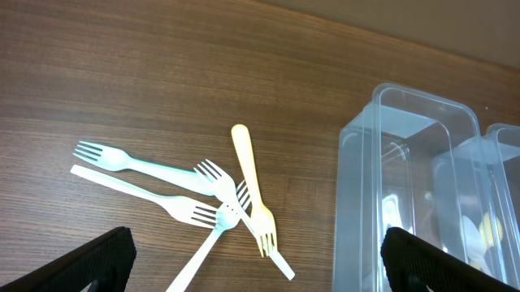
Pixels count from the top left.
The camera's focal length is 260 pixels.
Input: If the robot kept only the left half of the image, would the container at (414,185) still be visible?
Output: no
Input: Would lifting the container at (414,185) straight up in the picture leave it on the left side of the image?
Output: no
